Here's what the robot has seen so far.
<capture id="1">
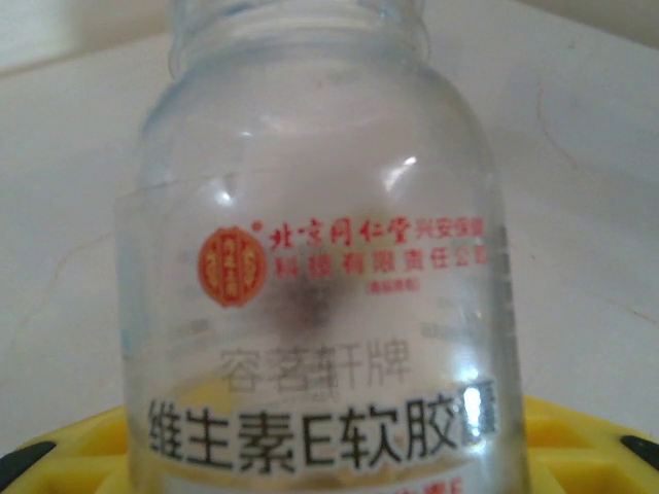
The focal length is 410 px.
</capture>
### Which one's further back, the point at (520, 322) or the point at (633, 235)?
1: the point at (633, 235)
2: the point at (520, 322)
1

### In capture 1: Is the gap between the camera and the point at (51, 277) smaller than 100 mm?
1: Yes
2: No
2

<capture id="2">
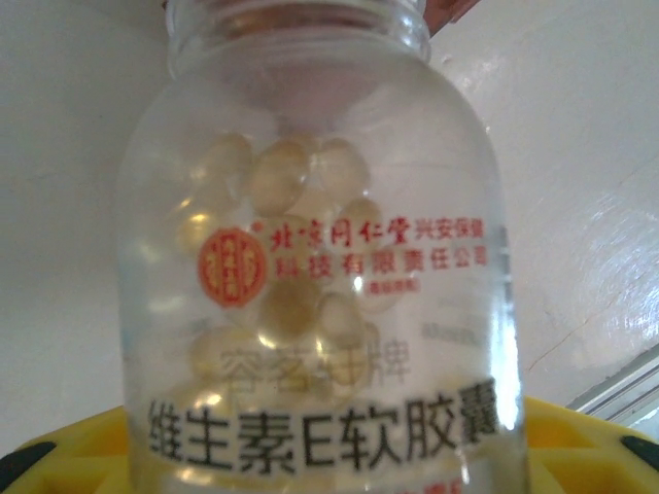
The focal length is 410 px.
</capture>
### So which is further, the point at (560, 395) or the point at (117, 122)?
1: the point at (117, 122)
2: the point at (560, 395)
2

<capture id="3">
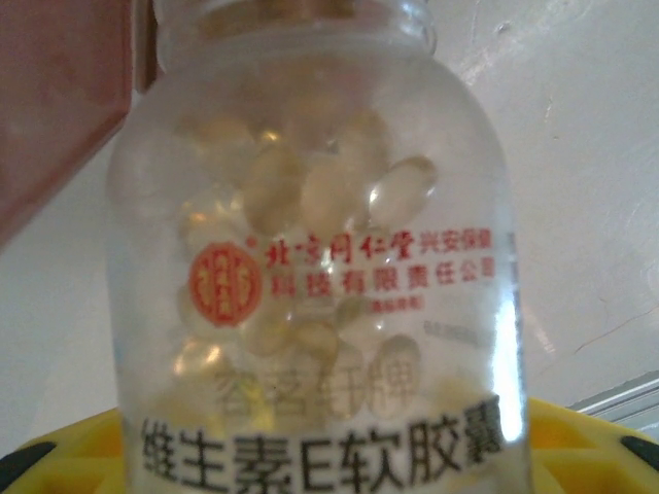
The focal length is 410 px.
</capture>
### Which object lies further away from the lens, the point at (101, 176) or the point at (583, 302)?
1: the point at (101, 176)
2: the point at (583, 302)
2

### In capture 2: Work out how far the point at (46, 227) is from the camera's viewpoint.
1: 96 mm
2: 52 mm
1

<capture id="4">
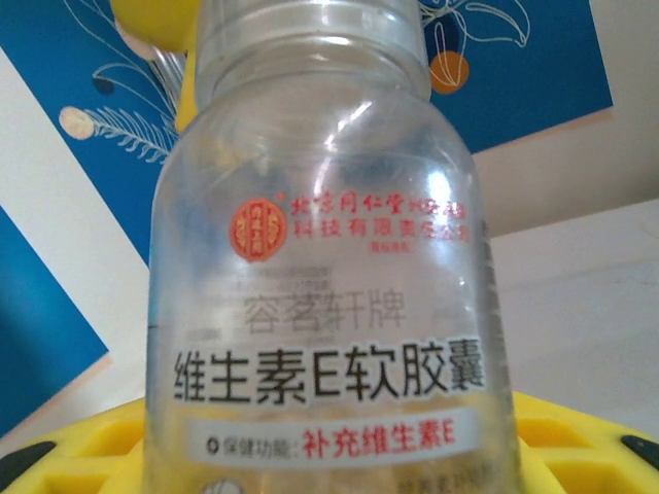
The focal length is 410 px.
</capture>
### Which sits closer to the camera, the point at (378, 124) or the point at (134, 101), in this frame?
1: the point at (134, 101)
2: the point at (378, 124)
2

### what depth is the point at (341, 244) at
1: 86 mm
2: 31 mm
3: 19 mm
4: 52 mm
4

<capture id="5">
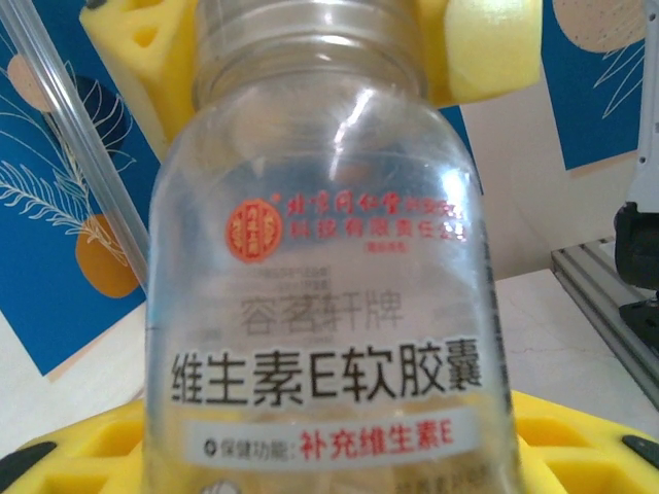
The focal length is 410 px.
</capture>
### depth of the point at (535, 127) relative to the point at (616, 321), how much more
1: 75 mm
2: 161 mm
2

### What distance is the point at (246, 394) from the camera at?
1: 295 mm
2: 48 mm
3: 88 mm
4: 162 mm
2

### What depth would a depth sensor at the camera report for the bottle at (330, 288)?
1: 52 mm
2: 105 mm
1

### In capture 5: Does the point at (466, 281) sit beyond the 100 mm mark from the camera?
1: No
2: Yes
1

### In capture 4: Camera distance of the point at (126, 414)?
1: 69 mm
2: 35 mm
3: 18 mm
1

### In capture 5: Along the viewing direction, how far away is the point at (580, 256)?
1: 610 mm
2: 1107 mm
1

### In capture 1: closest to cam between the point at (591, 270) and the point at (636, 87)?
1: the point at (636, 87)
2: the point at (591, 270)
2

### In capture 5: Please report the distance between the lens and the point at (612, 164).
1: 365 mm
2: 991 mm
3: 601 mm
3

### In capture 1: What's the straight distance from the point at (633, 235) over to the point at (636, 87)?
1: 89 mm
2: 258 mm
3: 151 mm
2

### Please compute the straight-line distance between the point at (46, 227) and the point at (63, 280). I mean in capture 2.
16 mm

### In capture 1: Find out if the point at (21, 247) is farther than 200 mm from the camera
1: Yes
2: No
1

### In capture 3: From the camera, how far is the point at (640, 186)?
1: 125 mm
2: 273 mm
1

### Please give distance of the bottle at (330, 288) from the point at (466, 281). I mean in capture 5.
20 mm

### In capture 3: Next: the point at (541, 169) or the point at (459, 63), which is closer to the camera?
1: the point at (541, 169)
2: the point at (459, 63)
2

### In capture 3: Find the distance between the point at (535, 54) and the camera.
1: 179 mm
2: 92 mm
2

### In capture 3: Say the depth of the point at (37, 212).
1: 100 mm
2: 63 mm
1

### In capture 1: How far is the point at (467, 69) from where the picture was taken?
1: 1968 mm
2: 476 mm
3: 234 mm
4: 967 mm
2

